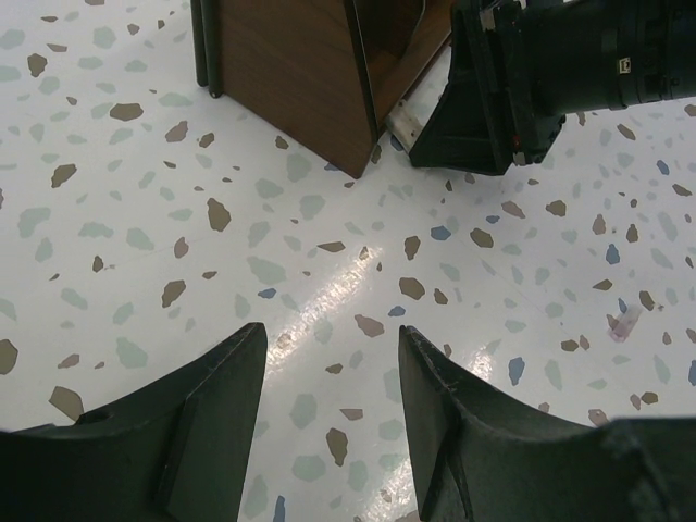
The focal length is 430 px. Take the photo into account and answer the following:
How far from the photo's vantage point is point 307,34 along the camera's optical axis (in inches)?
8.95

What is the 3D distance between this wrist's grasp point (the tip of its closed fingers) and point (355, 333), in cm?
12.5

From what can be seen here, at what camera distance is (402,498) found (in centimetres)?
24.1

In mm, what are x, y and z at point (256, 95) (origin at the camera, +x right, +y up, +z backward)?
(-69, 118, -294)

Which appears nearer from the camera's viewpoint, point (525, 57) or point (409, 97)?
point (525, 57)

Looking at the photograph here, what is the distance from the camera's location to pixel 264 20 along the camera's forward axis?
0.769 feet

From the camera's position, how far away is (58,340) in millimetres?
235

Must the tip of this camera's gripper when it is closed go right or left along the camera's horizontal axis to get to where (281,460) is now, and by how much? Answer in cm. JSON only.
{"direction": "left", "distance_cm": 3.3}

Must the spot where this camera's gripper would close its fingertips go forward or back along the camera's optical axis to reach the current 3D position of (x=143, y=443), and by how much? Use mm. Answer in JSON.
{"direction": "back", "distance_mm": 88}

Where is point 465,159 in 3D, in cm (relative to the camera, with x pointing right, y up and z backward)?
(7.6, 7.2, -28.9)

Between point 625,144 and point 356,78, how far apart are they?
29.1cm

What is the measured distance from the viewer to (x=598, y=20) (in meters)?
0.20

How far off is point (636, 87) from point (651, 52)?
1.6cm

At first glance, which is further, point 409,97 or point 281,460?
point 409,97

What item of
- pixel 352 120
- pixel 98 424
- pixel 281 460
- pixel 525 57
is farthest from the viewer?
pixel 352 120

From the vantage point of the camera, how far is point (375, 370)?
0.870 ft

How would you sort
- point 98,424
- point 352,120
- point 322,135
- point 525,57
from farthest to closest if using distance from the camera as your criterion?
point 322,135 → point 352,120 → point 525,57 → point 98,424

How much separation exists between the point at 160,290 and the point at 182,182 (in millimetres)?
77

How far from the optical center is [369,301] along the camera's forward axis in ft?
0.92

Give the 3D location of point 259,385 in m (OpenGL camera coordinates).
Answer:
(-0.031, -0.040, -0.138)

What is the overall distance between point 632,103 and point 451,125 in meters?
0.10

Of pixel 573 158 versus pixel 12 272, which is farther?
pixel 573 158

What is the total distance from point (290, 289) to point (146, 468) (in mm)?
212

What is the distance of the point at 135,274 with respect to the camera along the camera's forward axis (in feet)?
0.84

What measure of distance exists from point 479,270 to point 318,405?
147mm

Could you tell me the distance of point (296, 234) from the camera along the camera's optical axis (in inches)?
11.32

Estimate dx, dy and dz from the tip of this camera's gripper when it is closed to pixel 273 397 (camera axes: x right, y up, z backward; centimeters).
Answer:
(-3.9, -5.3, -9.9)
